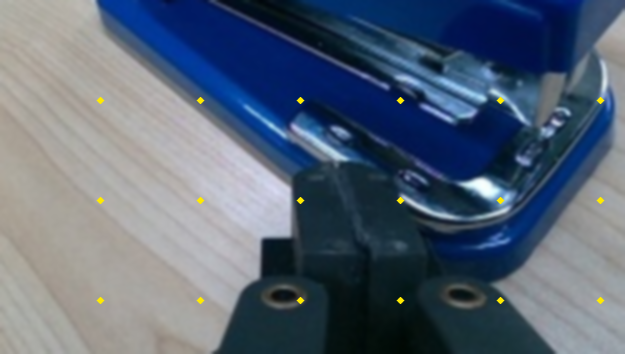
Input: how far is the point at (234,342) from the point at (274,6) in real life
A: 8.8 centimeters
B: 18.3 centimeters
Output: A
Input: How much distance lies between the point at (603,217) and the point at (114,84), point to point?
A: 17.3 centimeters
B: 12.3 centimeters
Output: B
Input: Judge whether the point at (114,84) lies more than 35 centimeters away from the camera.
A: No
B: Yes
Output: A
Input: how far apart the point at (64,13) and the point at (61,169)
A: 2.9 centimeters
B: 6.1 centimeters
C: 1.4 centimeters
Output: B
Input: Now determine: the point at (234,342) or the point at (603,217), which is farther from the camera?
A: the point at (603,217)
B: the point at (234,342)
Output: A
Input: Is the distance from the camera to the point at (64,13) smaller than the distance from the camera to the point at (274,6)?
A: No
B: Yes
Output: A
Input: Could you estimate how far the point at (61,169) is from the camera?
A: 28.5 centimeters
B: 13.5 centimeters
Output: B
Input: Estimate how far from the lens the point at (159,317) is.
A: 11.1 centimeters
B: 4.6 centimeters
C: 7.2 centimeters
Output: A
